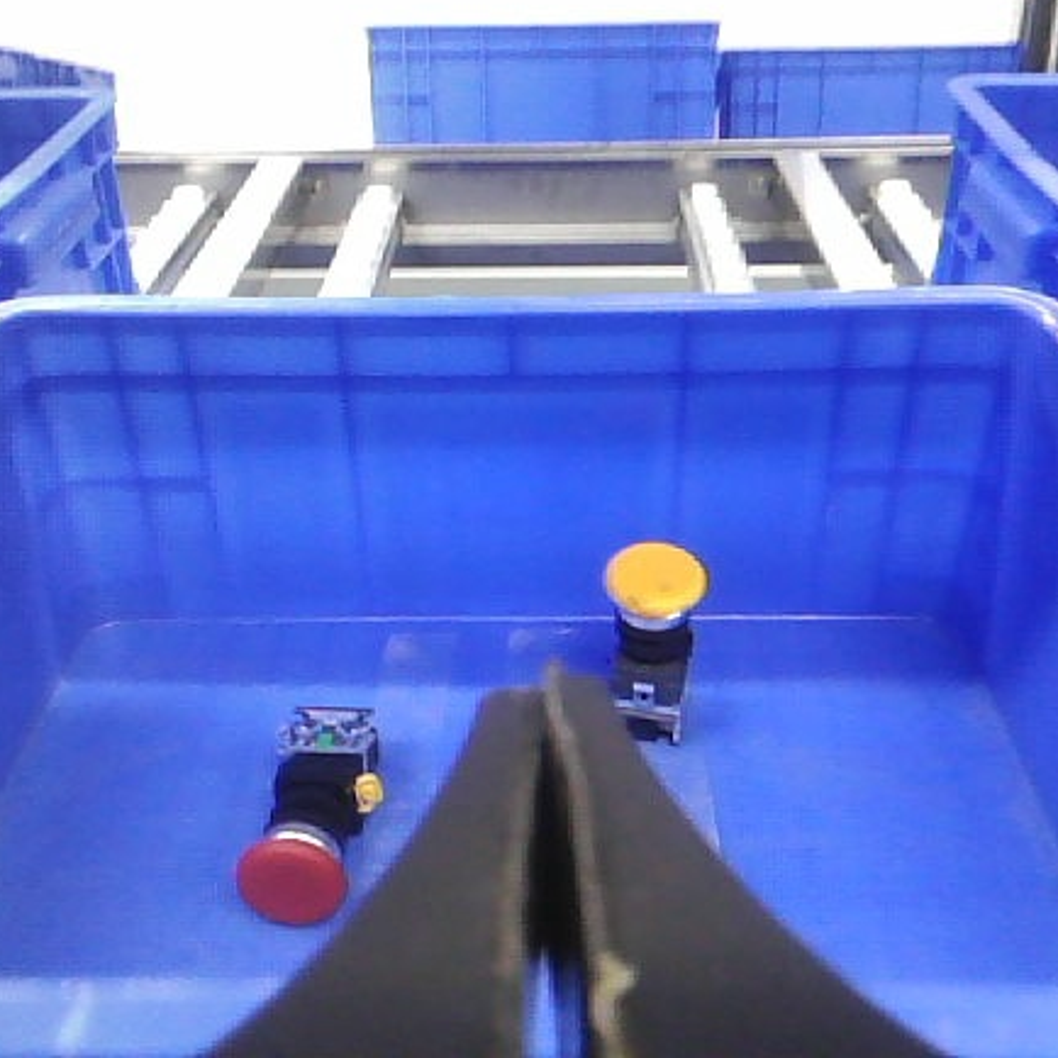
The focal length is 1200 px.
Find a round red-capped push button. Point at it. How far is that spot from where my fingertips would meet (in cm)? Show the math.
Where the fingertips would meet: pixel (552, 774), depth ≈ 11.7 cm
Round red-capped push button: pixel (293, 881), depth ≈ 41.9 cm
Forward = object depth - fingertip depth = 41.9 - 11.7 = 30.2 cm
Right of the fingertips ≈ -8.2 cm
Down from the fingertips ≈ 12.0 cm
Straight-line distance = sqrt(forward^2 + right^2 + down^2) = sqrt(30.2^2 + (-8.2)^2 + 12.0^2) = 33.5 cm
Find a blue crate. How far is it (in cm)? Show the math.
Location: (449, 84)
Edge pixels: (372, 86), (713, 82)
Span in the image = sqrt((713 - 372)^2 + (86 - 82)^2) = 341 px
Physical span ≈ 41.3 cm
Depth = focal length * physical span / span in the image = 1200 * 41.3 / 341 = 145.3 cm
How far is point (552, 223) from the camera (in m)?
1.153
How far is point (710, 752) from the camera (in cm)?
48.7
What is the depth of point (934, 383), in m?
0.492
